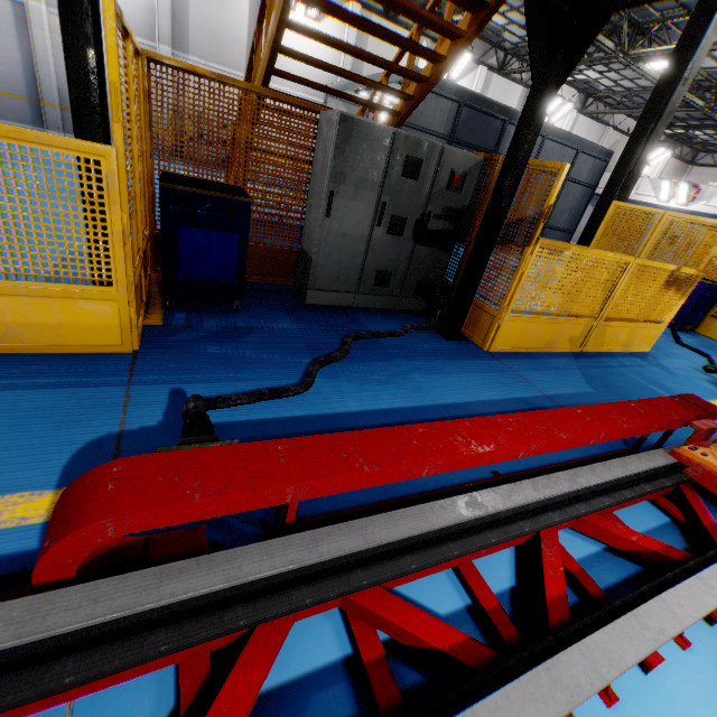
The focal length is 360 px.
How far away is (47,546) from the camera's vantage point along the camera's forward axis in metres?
1.16

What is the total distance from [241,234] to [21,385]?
2.19 metres

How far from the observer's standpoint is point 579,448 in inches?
127

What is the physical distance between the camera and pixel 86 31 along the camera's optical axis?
2.23 meters

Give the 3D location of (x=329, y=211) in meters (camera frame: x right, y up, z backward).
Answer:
(-0.34, 1.73, -4.21)

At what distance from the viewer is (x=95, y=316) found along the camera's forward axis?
9.02ft

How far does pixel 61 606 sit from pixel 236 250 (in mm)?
3264

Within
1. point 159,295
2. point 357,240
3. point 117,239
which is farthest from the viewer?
point 357,240

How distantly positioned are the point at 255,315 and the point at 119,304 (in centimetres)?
153

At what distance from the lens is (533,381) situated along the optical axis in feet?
14.0

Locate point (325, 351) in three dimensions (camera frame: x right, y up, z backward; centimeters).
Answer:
(-35, 8, -375)

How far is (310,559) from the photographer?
141cm

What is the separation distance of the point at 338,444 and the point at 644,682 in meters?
1.79

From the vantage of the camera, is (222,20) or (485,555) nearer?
(485,555)

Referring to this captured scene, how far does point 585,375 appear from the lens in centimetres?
480

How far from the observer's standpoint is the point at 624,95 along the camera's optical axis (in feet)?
71.6

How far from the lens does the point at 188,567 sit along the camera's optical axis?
50.4 inches

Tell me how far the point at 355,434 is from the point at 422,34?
23.9m

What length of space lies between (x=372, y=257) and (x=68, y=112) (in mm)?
18122

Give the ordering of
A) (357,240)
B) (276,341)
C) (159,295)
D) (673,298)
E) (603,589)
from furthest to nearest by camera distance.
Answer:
(673,298) > (357,240) > (159,295) > (276,341) > (603,589)

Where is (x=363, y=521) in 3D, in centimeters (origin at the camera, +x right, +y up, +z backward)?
(2, -73, -161)

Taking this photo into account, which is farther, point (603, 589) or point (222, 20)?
point (222, 20)

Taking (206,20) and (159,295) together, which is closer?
(159,295)
